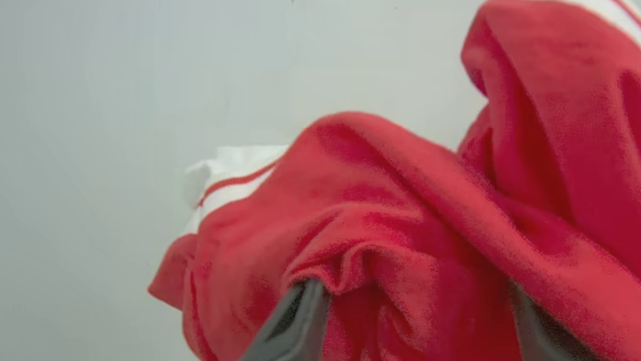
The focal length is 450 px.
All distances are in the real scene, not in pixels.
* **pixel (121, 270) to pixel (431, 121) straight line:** 49.4 centimetres
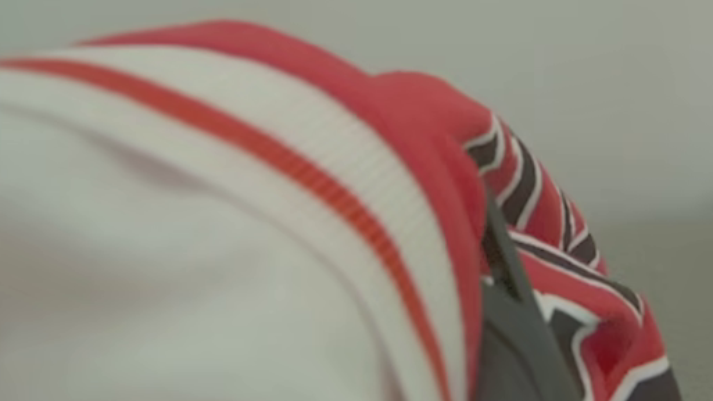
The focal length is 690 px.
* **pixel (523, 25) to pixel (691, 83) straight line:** 24.9 centimetres
